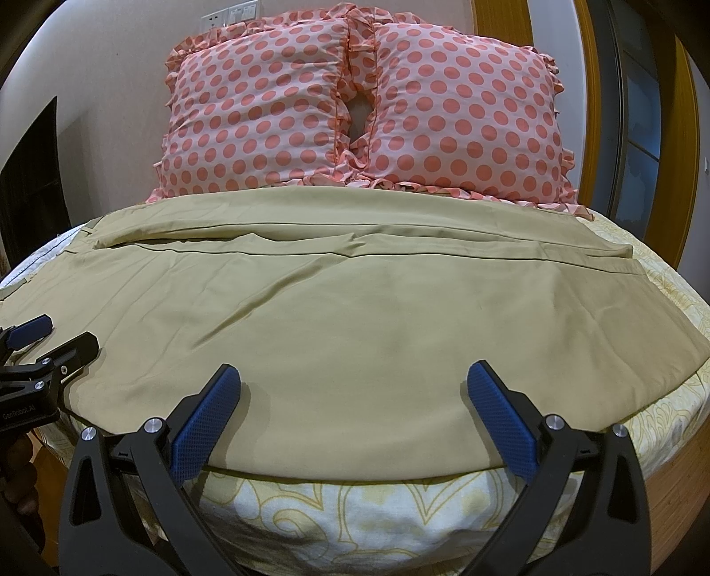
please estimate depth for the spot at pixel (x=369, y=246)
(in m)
approximately 0.228 m

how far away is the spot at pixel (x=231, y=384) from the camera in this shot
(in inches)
approximately 3.9 in

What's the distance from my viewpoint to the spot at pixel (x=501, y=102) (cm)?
approximately 34.4 cm

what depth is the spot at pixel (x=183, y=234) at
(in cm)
approximately 25.8 cm

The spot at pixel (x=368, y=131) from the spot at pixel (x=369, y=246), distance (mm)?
approximately 377 mm

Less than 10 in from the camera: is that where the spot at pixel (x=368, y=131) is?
no

